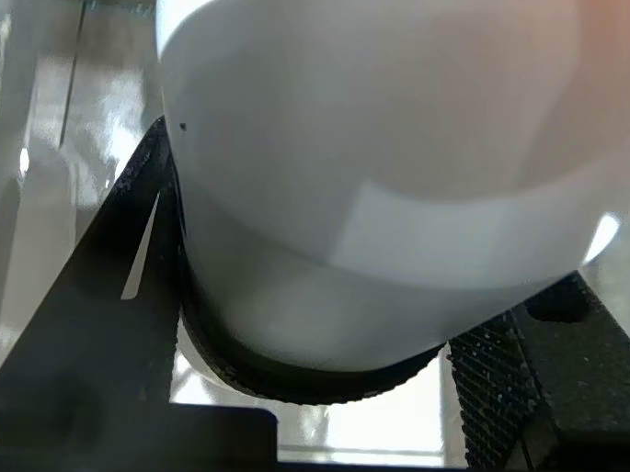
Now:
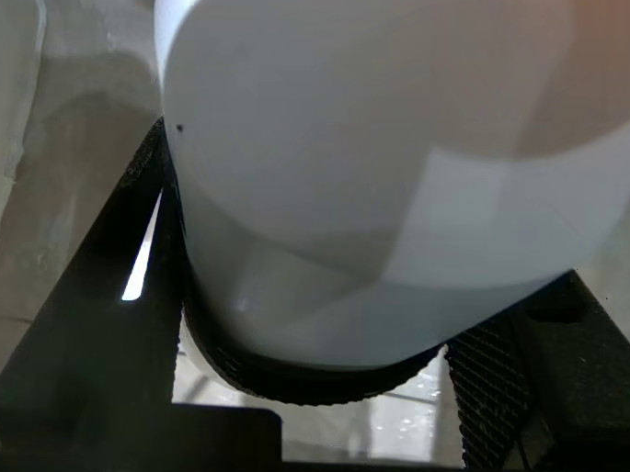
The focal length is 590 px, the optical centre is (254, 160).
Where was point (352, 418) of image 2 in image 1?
out of view
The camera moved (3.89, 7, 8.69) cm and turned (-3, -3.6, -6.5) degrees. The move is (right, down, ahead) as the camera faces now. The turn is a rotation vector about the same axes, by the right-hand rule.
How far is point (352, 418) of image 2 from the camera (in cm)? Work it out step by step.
Same point in image 1: out of view, so can't triangulate
Depth: about 38.2 cm
